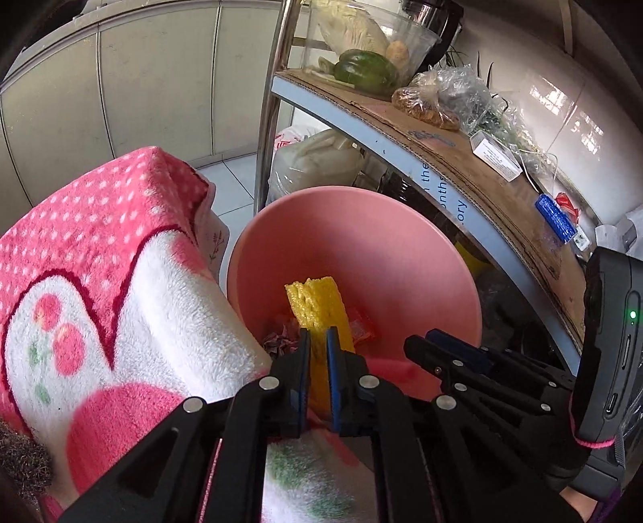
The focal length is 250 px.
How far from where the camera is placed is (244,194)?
0.873m

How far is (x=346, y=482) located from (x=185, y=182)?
0.880 feet

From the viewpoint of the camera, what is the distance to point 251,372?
0.316 feet

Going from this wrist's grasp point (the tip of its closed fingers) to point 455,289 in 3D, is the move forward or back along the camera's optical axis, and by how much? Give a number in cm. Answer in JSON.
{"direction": "forward", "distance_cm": 9.9}

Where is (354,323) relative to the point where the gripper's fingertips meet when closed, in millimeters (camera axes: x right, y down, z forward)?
(54, 43, 247)

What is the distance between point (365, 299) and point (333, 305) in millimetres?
247

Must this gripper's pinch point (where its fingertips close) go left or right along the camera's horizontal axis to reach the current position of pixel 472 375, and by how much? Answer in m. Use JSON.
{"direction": "right", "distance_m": 0.079}

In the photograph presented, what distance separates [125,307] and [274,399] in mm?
99

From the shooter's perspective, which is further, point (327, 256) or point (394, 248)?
point (327, 256)

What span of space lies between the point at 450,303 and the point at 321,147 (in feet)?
1.287

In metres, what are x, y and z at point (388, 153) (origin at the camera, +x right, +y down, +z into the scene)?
(0.085, -0.148, 0.275)

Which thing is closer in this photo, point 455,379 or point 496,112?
point 455,379

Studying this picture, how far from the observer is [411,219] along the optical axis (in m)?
0.254

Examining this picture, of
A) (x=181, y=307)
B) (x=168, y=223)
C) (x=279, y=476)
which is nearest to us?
(x=279, y=476)

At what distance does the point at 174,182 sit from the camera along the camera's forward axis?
0.190m

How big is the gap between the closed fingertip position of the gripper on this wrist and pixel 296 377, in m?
0.049

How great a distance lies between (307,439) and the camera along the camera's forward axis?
0.087m

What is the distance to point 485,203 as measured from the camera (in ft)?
0.668

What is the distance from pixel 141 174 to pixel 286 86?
1.100 ft

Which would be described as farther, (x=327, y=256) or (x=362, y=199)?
(x=327, y=256)

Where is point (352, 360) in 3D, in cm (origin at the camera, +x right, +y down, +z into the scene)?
(1.3, 3.5, 9.6)

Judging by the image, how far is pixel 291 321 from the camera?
358 millimetres

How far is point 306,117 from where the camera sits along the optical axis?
2.977ft

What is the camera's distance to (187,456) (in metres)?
0.043

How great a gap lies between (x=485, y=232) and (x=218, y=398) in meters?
0.272

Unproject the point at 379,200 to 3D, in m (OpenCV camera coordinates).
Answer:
(0.064, -0.078, 0.252)

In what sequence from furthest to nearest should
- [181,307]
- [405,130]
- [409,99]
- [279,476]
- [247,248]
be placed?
1. [409,99]
2. [405,130]
3. [247,248]
4. [181,307]
5. [279,476]
